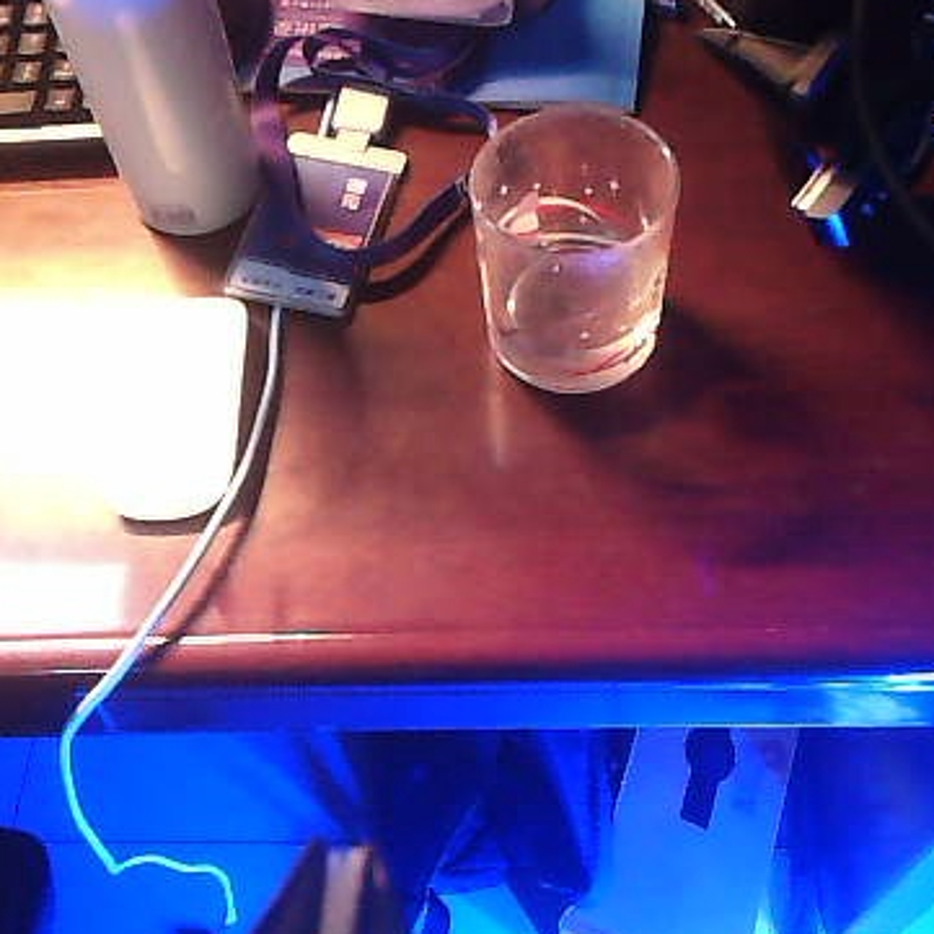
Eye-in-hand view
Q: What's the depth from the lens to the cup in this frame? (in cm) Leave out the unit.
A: 48.5
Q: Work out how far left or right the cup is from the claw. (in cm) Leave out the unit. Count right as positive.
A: 5.4
